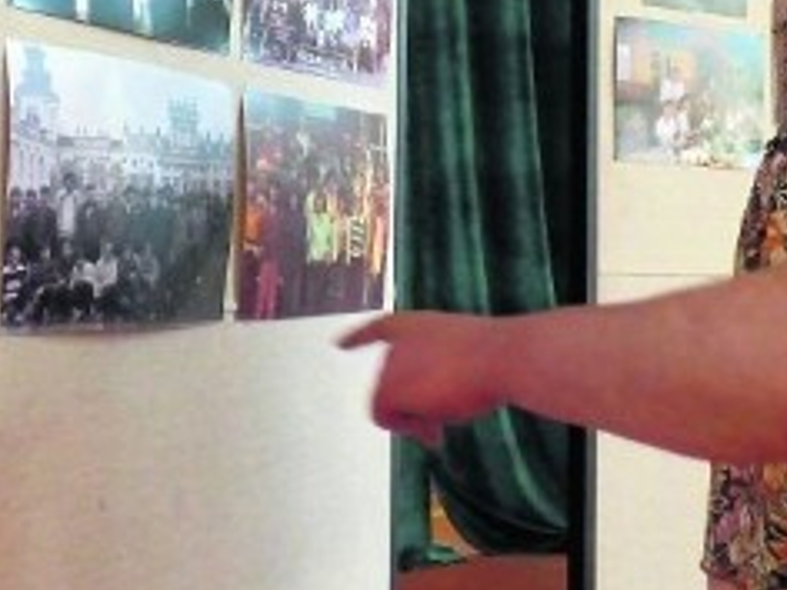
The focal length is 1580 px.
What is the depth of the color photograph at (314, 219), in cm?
121.4
